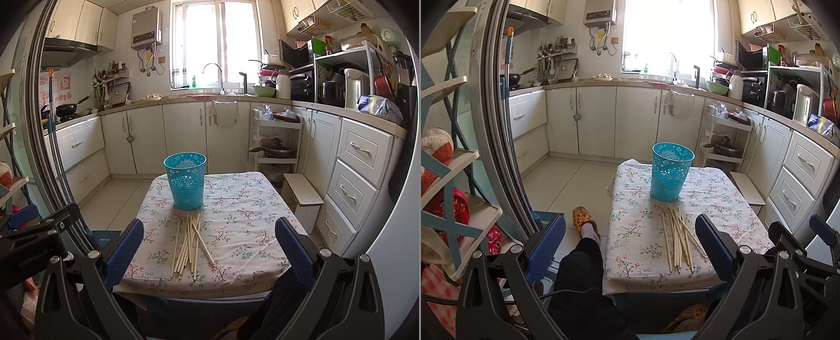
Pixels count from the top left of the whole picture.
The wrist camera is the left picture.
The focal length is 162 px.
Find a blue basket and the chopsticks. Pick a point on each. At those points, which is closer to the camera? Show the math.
Blue basket: at (187, 181), depth ≈ 45.0 cm
Chopsticks: at (190, 244), depth ≈ 36.7 cm
Depths: 36.7 < 45.0
Closer: chopsticks
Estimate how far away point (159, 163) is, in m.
1.49
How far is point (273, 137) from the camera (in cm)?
120.3
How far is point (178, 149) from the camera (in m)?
1.41
